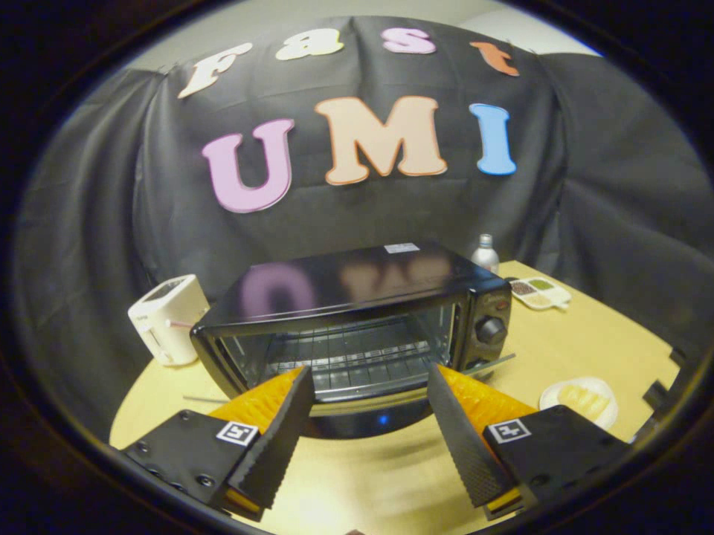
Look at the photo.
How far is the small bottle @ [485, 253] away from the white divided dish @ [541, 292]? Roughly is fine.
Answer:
24 cm
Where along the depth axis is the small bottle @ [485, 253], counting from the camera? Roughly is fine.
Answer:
45 cm
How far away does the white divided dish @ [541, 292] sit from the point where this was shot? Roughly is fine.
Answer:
50 cm
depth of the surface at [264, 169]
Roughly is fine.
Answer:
61 cm
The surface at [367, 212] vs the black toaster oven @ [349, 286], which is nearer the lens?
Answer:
The black toaster oven @ [349, 286]
